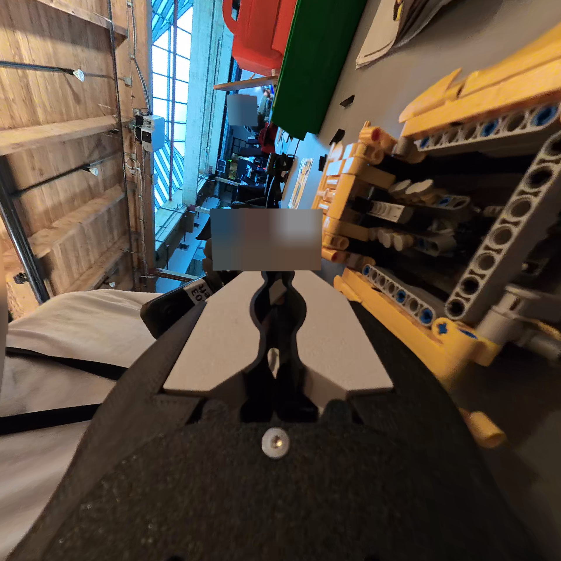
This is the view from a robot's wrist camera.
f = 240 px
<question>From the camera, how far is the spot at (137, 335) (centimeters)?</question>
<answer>35.4 centimeters</answer>
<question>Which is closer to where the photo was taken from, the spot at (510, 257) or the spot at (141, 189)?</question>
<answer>The spot at (510, 257)</answer>
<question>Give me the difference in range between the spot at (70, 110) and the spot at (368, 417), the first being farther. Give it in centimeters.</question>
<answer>323.5 centimeters</answer>
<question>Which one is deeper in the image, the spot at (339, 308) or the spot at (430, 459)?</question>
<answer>The spot at (339, 308)</answer>
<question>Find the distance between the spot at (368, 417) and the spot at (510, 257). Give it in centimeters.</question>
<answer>5.9 centimeters</answer>
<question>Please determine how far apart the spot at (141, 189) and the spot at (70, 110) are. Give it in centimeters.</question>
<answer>168.3 centimeters</answer>
